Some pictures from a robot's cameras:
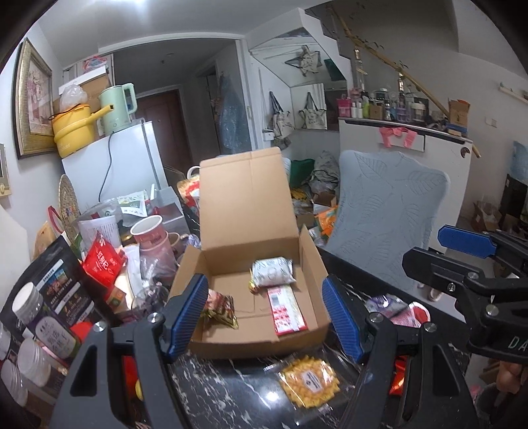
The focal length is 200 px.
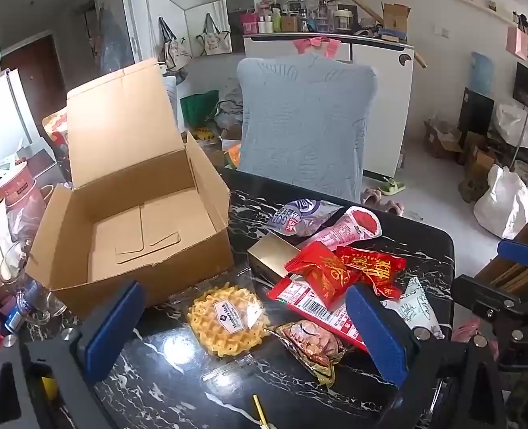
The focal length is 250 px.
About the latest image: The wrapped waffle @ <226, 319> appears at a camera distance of 23.6 centimeters.
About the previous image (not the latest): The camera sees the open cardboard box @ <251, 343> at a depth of 25.4 centimeters.
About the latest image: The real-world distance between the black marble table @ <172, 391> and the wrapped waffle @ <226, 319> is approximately 10.5 centimeters.
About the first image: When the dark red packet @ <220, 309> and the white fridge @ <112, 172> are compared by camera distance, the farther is the white fridge.
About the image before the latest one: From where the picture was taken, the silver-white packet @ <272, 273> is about 41.3 centimeters away.
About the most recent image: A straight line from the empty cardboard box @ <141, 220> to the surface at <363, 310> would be 40.4 centimeters long.
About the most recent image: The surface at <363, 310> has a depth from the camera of 9.2 centimeters.
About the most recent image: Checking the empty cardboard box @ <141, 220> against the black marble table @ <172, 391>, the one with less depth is the black marble table.
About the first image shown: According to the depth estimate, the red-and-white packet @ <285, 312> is 36.6 centimeters from the camera.
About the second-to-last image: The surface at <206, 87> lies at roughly 250.6 centimeters from the camera.
